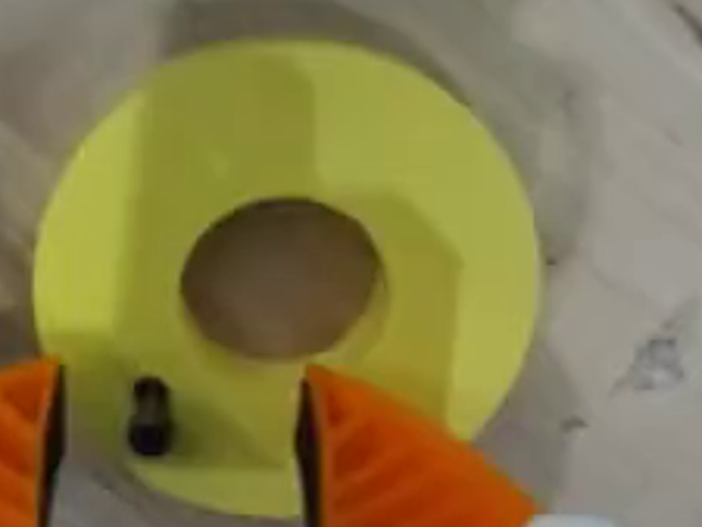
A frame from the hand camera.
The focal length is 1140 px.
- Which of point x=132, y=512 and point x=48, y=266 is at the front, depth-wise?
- That's point x=48, y=266.
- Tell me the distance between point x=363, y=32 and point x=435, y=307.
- It comes to 51 millimetres.
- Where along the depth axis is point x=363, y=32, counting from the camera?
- Its depth is about 210 millimetres.
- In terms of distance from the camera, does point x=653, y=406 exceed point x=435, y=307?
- yes
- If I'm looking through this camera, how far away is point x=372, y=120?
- Approximately 203 millimetres.
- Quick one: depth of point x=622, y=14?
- I'd estimate 219 millimetres.
